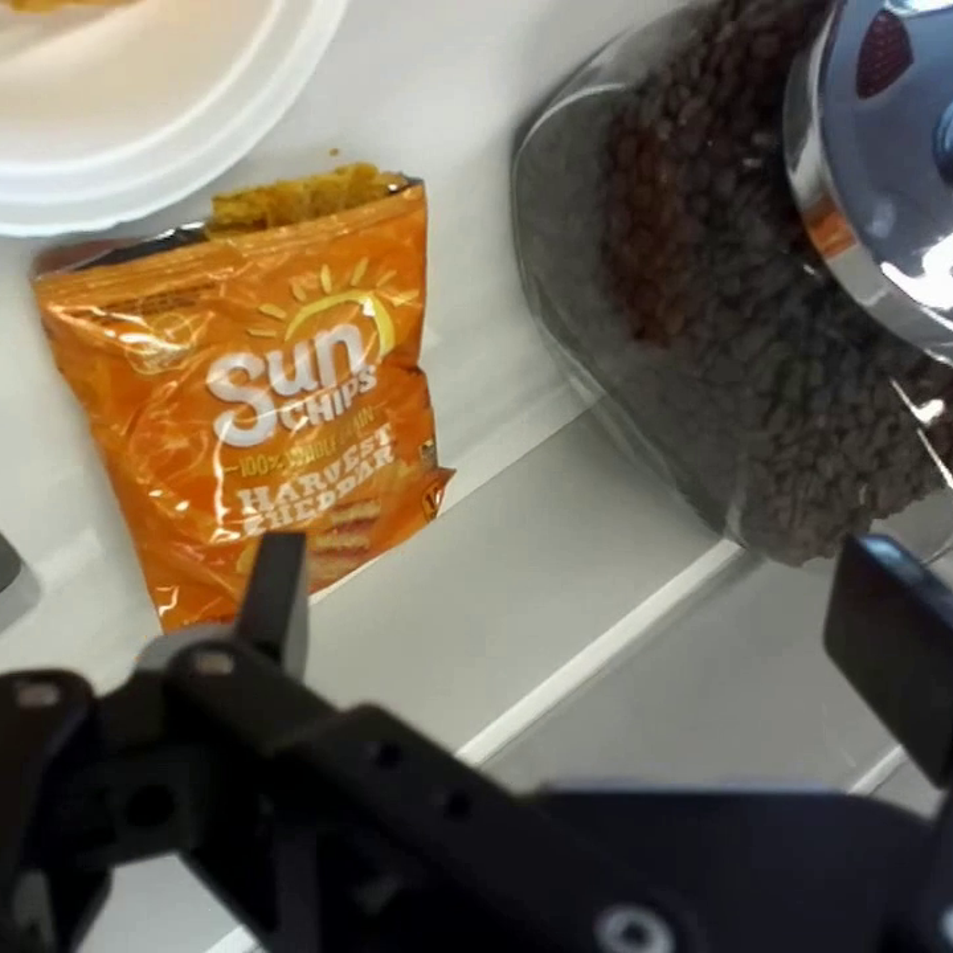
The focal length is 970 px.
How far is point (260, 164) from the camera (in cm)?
31.1
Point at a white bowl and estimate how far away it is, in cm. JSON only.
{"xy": [12, 123], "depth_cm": 22.7}
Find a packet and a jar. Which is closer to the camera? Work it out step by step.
Packet: at (229, 326), depth: about 29.4 cm
Jar: at (871, 200), depth: about 25.8 cm
Comparison: 25.8 < 29.4
Closer: jar
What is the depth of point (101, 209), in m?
0.23
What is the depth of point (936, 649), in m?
0.13
